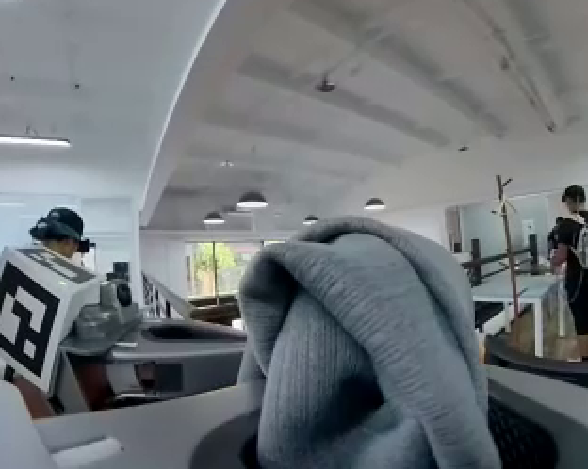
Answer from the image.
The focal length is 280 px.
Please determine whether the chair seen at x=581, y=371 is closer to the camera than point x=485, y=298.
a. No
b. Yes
b.
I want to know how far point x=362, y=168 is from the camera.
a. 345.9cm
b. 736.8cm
b.
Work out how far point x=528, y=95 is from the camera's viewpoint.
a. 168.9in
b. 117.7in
b.
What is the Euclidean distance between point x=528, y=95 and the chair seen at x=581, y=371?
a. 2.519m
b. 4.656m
b.
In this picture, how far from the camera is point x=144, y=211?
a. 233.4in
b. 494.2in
a.
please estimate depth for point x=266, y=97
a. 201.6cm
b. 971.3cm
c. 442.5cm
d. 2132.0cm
c.
